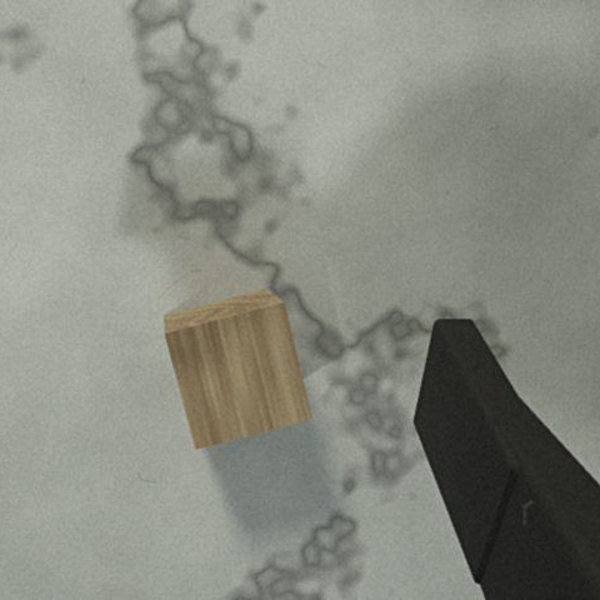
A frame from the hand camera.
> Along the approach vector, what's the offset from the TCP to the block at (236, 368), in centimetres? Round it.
Approx. 5 centimetres.
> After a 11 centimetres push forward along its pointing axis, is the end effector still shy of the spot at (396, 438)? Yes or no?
No
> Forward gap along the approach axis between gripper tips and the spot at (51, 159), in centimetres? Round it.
The spot at (51, 159) is 9 centimetres ahead.
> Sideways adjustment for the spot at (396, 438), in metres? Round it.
My estimate is 0.07 metres right.
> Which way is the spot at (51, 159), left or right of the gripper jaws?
My answer: left.
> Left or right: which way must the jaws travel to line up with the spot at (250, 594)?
From what I can see, right.
